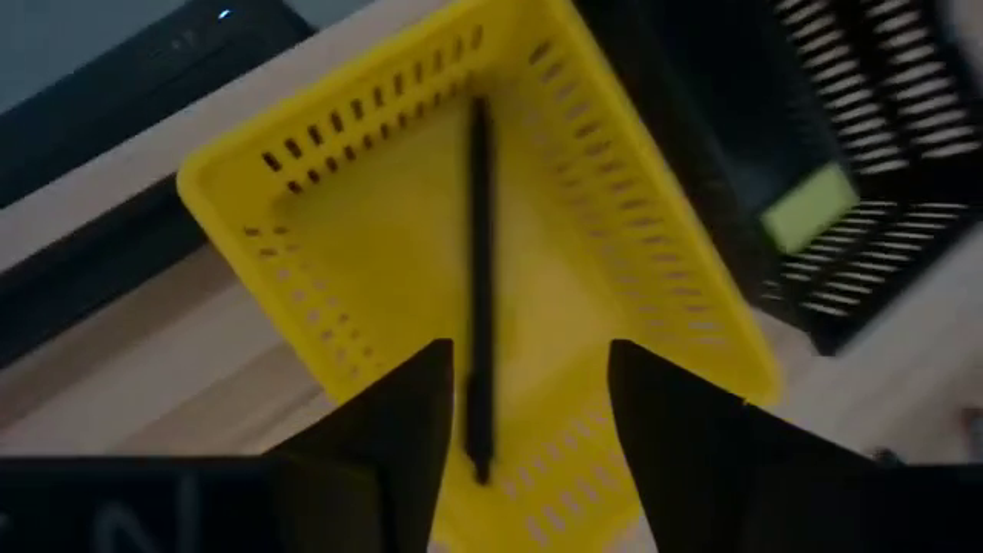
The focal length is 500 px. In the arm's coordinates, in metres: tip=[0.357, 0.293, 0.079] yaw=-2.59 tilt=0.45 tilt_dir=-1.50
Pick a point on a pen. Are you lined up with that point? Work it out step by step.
Pen: at (479, 277)
Going straight down, the gripper lands at: (479, 343)
Error right in the image ≈ 0.000 m
Error up in the image ≈ 0.023 m
Image right, in the arm's axes = (cos(yaw), sin(yaw)) = (cos(-2.59), sin(-2.59)) = (-0.852, -0.524)
Image up, in the arm's axes = (-sin(yaw), cos(yaw)) = (0.524, -0.852)
Move = error right × image right + error up × image up = 0.000 × (-0.852, -0.524) + 0.023 × (0.524, -0.852) = (0.012, -0.020) m
New position = tip + move = (0.357, 0.293) + (0.012, -0.020) = (0.369, 0.273) m
Length of the move = √(0.012² + (-0.020)²) = 0.023 m
Lined up (within 0.02 m)? 0.023 ≥ 0.02, so no
